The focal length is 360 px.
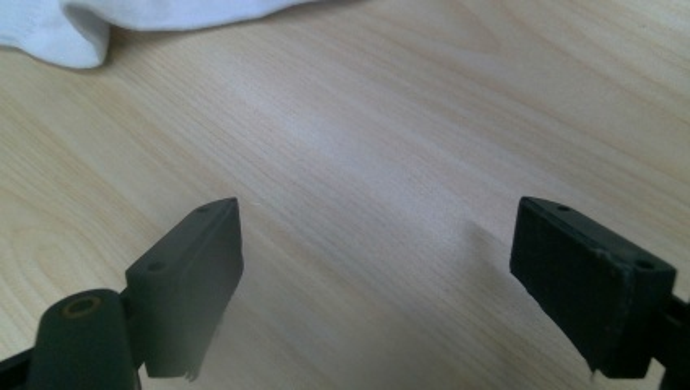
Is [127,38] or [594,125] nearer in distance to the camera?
[594,125]

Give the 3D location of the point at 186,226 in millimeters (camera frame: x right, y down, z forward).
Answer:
(-35, 7, 78)

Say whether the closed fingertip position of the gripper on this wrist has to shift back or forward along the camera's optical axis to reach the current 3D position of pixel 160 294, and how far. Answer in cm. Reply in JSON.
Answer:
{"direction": "back", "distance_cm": 5.2}

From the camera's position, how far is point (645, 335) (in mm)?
62

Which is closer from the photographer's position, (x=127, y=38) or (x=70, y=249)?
(x=70, y=249)

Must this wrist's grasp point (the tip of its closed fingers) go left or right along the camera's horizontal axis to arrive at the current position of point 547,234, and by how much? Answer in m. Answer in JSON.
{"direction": "right", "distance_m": 0.037}

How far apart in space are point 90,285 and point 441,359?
126 millimetres

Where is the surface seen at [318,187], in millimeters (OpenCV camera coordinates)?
(-10, -3, 130)

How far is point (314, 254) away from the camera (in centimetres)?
12.4

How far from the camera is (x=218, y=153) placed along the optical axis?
13.6 cm

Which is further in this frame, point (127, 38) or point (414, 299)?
point (127, 38)

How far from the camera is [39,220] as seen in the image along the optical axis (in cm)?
13.6

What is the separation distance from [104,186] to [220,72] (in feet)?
0.210

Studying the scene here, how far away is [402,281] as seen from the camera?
120 mm

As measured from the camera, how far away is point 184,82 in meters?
0.145

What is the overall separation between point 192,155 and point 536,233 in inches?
4.72

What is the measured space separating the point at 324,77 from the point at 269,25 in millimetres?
35

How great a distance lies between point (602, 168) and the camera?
123 mm

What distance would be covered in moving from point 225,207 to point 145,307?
32mm

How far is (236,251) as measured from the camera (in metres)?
0.092

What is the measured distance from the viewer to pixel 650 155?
0.122 m

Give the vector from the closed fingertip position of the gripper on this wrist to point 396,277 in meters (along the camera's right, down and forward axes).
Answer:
(0.009, 0.022, 0.008)

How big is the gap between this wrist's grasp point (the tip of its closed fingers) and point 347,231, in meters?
0.016

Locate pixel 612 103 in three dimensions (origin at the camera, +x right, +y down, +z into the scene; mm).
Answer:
(97, -33, 127)

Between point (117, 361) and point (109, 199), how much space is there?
108 mm
